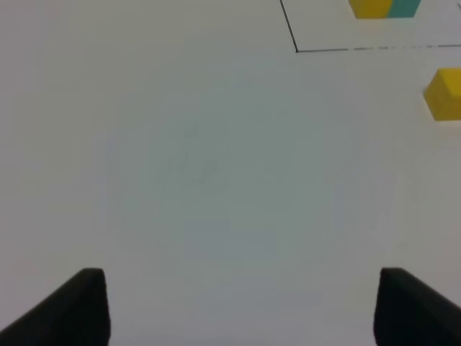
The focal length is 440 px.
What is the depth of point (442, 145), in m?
0.434
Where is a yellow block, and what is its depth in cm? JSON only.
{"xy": [445, 94], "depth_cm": 43.8}
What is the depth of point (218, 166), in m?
0.407
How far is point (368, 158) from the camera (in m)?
0.421
